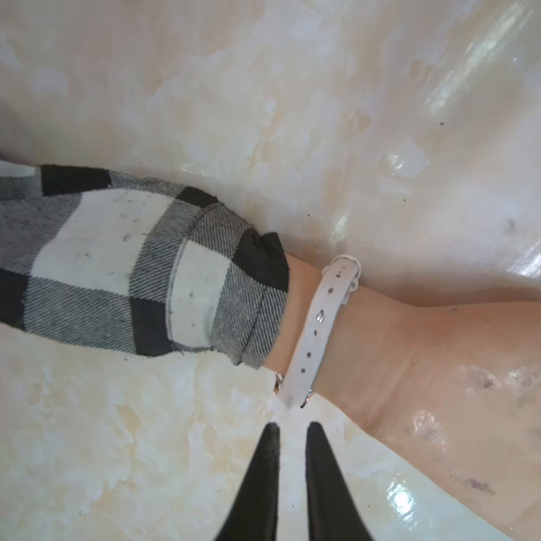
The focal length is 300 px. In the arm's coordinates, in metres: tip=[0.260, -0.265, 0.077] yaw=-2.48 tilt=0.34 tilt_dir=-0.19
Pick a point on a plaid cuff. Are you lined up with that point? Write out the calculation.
Plaid cuff: pixel (97, 258)
Going straight down, the gripper lands at: (311, 391)
Error right in the picture ≈ -0.082 m
Error up in the picture ≈ 0.048 m
Picture right, in the arm's axes = (cos(yaw), sin(yaw)) = (cos(-2.48), sin(-2.48)) = (-0.789, -0.614)
Picture up, in the arm's axes = (-sin(yaw), cos(yaw)) = (0.614, -0.789)
Move = error right × picture right + error up × picture up = -0.082 × (-0.789, -0.614) + 0.048 × (0.614, -0.789) = (0.094, 0.012) m
Goal = tip + move = (0.260, -0.265) + (0.094, 0.012) = (0.354, -0.253) m
Length of the move = √(0.094² + 0.012²) = 0.095 m
Lined up (within 0.02 m)? 0.095 ≥ 0.02, so no
